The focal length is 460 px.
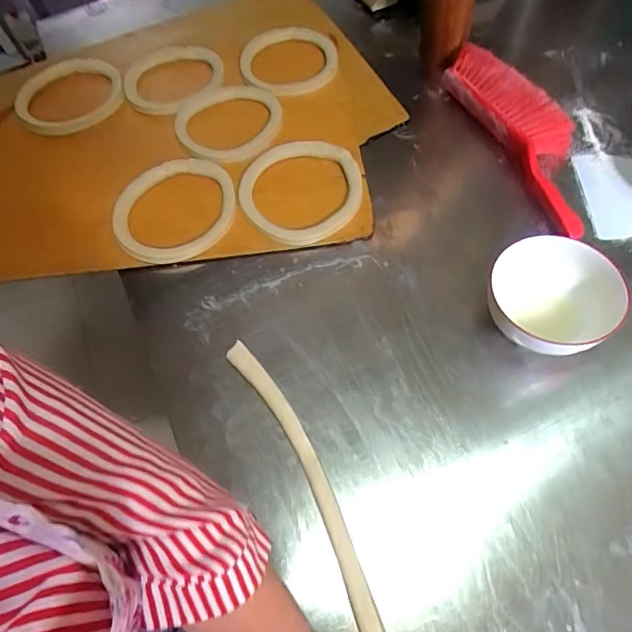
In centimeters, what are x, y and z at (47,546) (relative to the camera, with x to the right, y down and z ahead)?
(-11.0, 9.4, 18.9)

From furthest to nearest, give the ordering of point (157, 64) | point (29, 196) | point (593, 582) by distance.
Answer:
point (157, 64) > point (29, 196) > point (593, 582)

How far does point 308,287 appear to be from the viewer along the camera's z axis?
62.3 centimetres

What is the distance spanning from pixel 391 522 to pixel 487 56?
29.79 inches

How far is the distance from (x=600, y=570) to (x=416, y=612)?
176 mm

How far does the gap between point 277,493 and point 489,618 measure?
0.736 ft

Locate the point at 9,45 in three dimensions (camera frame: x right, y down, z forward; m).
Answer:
(-1.147, -1.009, 1.746)

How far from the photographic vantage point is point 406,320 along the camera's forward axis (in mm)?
584

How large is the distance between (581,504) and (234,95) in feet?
2.51

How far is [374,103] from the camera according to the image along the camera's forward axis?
31.19 inches

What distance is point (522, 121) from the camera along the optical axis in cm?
71.1

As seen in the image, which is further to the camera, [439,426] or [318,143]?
[318,143]

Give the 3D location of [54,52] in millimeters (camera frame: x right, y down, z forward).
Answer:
(-622, -626, 1112)

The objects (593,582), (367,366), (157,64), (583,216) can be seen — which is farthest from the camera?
(157,64)

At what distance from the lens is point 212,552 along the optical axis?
10.92 inches

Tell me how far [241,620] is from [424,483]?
25.2 cm

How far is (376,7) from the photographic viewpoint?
3.254 feet

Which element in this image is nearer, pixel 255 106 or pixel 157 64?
pixel 255 106

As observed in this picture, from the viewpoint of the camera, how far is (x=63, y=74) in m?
0.88

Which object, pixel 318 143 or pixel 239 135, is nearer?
pixel 318 143

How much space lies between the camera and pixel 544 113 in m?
0.71

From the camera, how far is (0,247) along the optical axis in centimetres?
80.9

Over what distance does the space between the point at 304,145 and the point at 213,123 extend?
0.778 ft
